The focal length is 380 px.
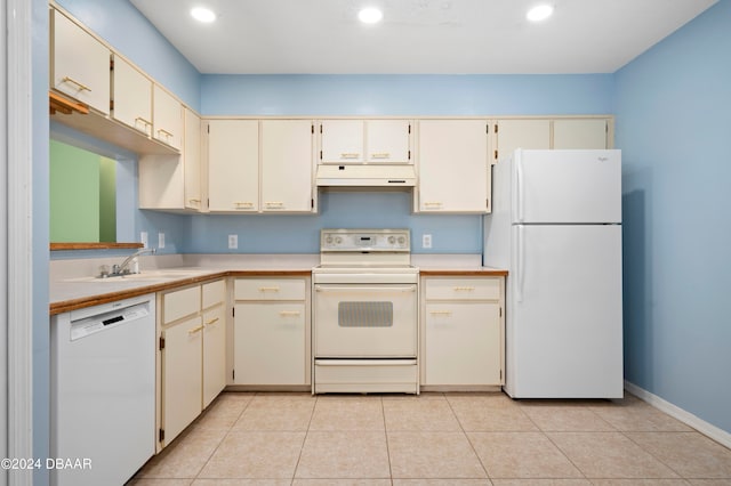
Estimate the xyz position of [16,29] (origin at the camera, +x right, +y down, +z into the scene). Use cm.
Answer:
(-101, -62, 110)

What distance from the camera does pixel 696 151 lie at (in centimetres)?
235

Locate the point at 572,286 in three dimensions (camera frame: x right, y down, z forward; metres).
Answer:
(1.43, 0.30, 2.62)

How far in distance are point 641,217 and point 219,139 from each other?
3319 millimetres

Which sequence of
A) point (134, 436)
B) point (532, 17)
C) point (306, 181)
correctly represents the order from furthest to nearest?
point (306, 181) > point (532, 17) > point (134, 436)

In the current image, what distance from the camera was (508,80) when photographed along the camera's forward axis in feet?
10.6

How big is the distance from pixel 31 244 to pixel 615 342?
10.4 feet

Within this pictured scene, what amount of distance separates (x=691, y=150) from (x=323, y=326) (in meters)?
2.68

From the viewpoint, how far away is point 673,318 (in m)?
2.51

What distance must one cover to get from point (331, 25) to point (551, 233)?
2042 mm

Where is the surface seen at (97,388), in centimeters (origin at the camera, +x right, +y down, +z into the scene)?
(-100, 54, 142)

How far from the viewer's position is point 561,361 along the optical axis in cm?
262

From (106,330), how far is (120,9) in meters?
1.84

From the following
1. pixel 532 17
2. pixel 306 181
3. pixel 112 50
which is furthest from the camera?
pixel 306 181

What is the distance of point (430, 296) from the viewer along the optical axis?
9.30 ft

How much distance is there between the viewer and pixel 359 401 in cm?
271

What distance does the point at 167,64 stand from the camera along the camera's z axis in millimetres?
2676

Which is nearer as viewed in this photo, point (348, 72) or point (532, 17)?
point (532, 17)

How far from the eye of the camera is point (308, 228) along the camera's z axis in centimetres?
338

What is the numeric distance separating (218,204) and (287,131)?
0.82m

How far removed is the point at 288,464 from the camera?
192 centimetres

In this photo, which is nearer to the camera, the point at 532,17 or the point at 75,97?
the point at 75,97
